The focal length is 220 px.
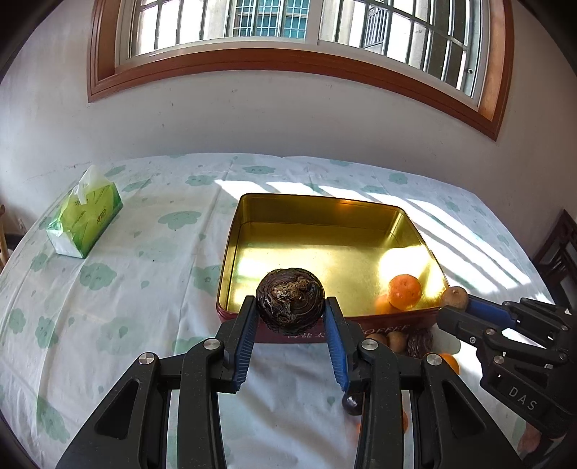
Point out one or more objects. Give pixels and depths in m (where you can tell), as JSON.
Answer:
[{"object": "red toffee tin", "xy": [252, 205], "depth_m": 0.292}, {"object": "dark wrinkled passion fruit", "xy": [289, 301], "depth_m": 0.106}, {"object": "green tissue box", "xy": [84, 225]}]

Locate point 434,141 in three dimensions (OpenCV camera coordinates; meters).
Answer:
(0.492, -0.350, 0.578)

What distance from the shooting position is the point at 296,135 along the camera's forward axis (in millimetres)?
589

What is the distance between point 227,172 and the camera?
1.402 ft

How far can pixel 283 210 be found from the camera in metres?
0.302

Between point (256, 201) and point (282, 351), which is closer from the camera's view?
point (282, 351)

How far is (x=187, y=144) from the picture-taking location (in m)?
0.586

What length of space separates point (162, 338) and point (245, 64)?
62.7cm

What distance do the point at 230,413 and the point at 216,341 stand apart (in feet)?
0.385

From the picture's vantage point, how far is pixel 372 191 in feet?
1.422

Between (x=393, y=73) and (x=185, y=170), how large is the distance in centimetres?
62.0

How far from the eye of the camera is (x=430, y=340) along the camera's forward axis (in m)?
0.174

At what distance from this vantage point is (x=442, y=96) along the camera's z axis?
463 millimetres

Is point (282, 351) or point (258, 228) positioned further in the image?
point (258, 228)

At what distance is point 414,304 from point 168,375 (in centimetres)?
23.0

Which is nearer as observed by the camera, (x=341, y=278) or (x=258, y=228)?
(x=341, y=278)

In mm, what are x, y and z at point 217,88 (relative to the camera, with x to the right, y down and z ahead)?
(-202, -436, 485)

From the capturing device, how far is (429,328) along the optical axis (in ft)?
0.669
